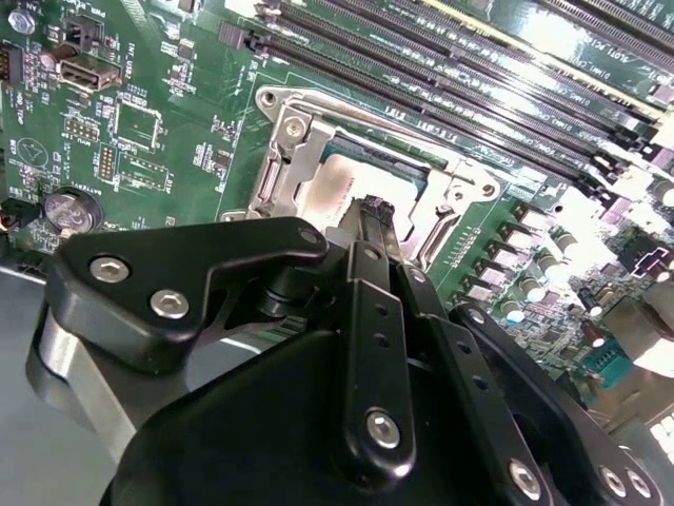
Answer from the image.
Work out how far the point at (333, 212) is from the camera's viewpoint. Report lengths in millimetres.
Approx. 171 mm.

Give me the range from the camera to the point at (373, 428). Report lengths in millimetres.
Approx. 62 mm.

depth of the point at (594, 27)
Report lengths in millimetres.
Approx. 132 mm.

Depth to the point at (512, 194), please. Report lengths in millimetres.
Approx. 171 mm.

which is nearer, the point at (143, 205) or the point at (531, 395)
The point at (531, 395).

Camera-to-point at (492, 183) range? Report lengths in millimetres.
Approx. 169 mm.

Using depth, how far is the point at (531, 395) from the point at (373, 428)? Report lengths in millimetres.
Approx. 54 mm.

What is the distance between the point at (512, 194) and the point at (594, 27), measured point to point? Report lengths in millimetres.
Approx. 63 mm.

